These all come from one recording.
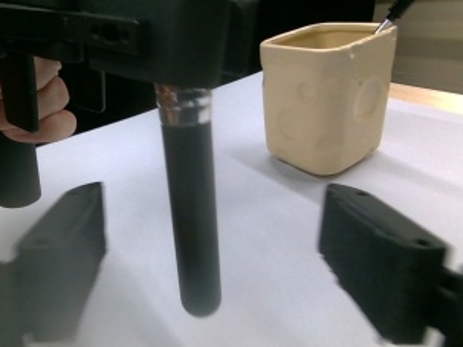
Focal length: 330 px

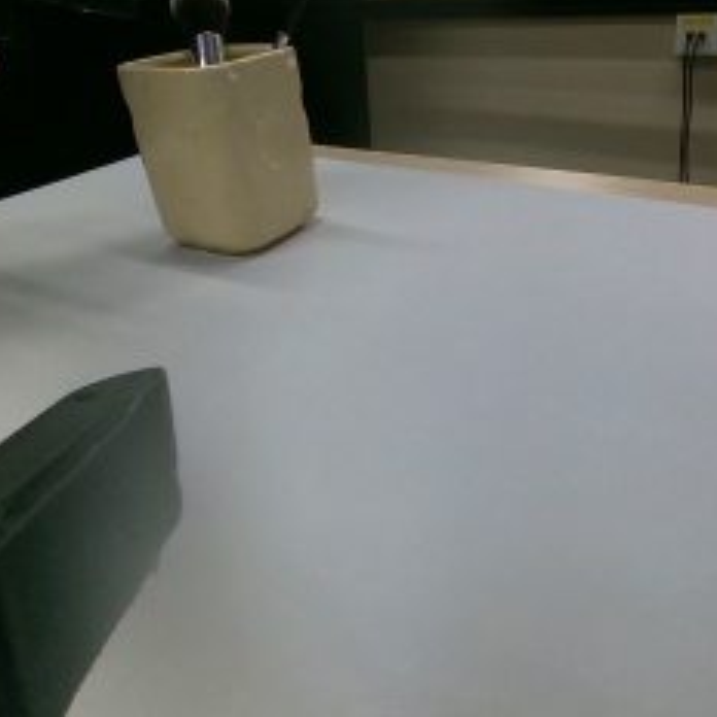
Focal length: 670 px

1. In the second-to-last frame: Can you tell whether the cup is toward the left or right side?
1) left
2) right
2
